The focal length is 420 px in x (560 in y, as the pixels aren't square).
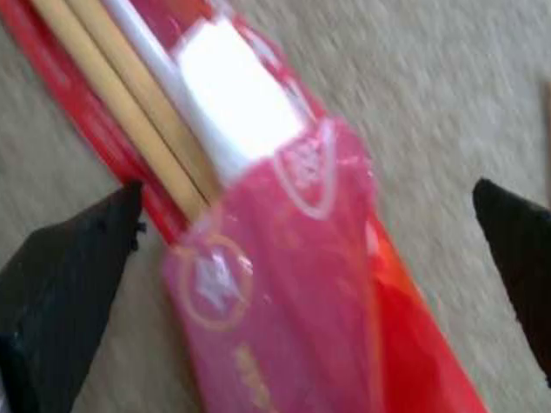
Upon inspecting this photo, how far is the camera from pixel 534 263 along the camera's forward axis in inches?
4.02

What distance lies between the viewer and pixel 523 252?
4.18 inches

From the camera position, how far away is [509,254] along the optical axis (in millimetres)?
111

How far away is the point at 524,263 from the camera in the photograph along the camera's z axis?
0.11 meters

